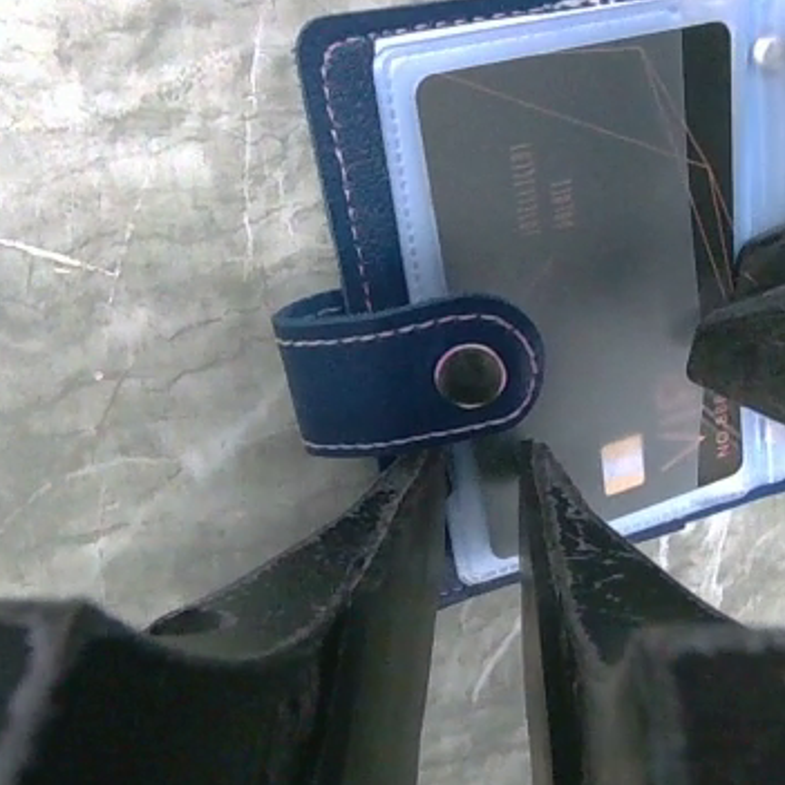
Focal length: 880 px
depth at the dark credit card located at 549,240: 0.141 metres
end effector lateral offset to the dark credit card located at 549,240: 0.004 metres right
